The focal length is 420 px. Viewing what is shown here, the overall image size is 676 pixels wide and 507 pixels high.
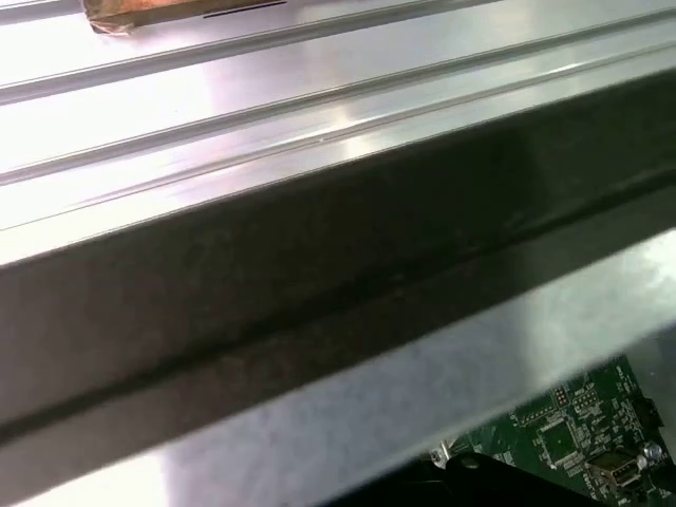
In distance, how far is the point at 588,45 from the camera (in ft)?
0.829

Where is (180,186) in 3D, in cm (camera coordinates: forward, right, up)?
(19.5, -7.2, 3.3)

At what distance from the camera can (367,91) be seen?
220 millimetres

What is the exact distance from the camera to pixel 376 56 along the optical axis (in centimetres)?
22.5

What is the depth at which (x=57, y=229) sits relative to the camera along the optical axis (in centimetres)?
18.2

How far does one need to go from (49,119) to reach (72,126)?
1.0cm

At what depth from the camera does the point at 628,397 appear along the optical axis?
194 mm

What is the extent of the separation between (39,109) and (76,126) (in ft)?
0.057

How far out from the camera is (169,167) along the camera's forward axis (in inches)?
7.68

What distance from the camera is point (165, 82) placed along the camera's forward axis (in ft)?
0.660

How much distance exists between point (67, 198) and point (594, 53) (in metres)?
0.301

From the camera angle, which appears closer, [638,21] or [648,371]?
[648,371]

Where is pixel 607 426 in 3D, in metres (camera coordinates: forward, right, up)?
(0.190, 0.125, -0.077)

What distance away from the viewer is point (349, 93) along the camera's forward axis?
218 millimetres

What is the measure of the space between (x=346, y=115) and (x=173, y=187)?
3.66 inches

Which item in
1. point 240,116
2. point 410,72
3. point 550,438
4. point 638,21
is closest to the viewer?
point 550,438

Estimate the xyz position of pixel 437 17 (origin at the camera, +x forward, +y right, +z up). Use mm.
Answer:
(237, 58, 137)

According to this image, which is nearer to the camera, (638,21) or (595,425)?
(595,425)

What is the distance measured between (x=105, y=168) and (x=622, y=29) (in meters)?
0.312

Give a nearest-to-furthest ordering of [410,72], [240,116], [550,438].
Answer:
1. [550,438]
2. [240,116]
3. [410,72]

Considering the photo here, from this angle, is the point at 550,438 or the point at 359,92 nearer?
the point at 550,438

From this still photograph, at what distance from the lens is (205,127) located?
201mm
